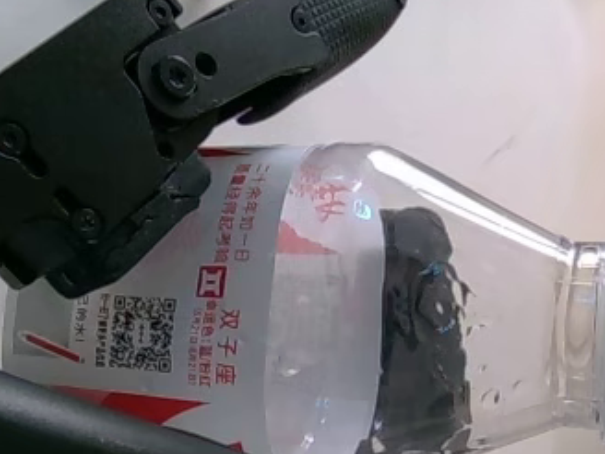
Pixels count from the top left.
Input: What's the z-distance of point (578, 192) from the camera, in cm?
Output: Around 82.3 centimetres.
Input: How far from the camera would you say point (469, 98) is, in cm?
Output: That's 57.2 centimetres.
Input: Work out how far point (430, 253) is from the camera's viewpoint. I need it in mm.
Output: It's 107 millimetres away.
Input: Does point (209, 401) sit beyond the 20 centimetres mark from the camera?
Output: No.
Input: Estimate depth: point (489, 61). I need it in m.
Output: Somewhere near 0.616 metres.
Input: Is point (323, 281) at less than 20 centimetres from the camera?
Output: Yes.
